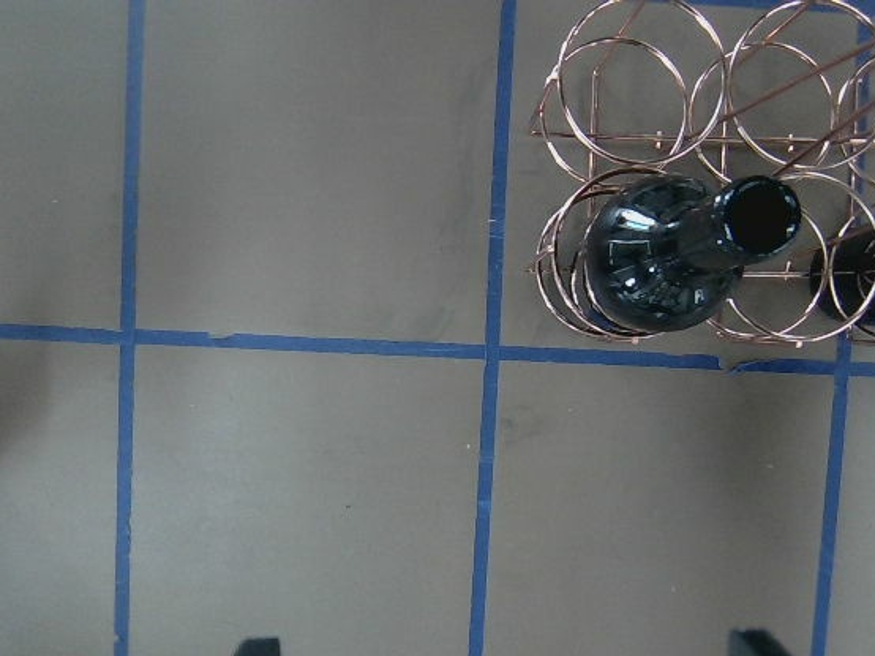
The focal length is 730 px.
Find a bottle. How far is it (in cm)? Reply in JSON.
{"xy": [668, 245], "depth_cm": 29.4}
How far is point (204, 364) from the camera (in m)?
0.491
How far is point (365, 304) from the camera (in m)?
0.489
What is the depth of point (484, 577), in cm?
50.3
